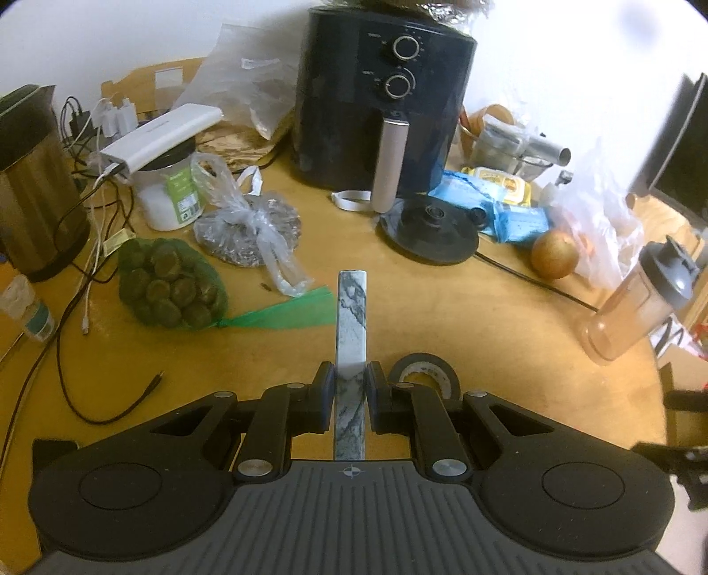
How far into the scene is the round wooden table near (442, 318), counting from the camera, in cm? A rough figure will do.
32 centimetres
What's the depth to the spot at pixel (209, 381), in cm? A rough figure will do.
25 centimetres
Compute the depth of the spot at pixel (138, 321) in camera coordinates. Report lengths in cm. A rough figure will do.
27 centimetres
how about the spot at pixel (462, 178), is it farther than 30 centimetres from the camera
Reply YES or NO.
YES
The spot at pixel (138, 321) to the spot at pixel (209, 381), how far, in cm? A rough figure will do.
10 centimetres
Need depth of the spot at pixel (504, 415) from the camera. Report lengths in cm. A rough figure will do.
8 centimetres
